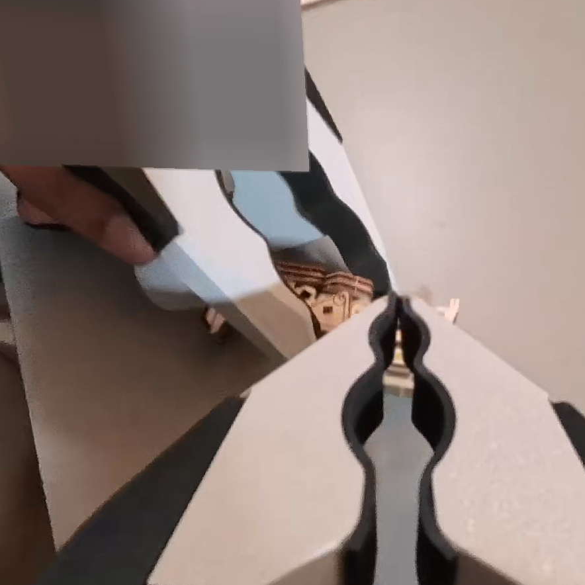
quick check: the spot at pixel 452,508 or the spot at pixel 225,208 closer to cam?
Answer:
The spot at pixel 452,508
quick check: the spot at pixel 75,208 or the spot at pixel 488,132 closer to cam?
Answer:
The spot at pixel 75,208
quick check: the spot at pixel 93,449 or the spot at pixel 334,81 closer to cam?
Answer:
The spot at pixel 93,449
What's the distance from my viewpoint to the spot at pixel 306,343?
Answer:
0.169 metres
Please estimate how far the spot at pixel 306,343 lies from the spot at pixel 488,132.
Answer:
0.150 metres
